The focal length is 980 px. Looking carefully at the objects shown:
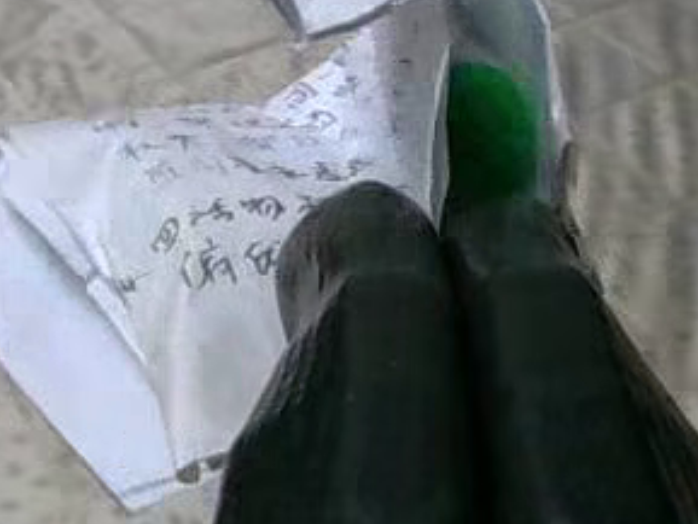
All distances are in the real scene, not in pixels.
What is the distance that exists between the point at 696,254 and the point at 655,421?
51.3 cm

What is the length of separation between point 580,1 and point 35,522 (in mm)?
539

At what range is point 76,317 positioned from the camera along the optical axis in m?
0.131

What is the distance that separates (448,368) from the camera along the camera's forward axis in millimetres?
70

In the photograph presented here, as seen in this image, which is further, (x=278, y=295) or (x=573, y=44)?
(x=573, y=44)

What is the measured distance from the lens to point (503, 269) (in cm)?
7.8

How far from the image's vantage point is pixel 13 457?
1.515 feet

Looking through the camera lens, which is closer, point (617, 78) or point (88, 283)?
point (88, 283)

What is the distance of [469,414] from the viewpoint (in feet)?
0.228

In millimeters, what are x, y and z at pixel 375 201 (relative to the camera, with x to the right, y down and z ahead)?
(3, -6, 95)

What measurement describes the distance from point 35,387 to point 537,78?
7.4 centimetres

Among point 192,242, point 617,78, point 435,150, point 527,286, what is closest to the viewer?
point 527,286

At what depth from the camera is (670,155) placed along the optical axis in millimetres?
609

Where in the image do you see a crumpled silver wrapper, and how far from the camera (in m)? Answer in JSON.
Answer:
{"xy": [235, 201], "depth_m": 0.131}

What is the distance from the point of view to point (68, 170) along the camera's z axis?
13.8 cm

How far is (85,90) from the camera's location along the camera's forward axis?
666 mm

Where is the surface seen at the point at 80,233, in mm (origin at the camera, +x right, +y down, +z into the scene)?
(-37, -4, 134)
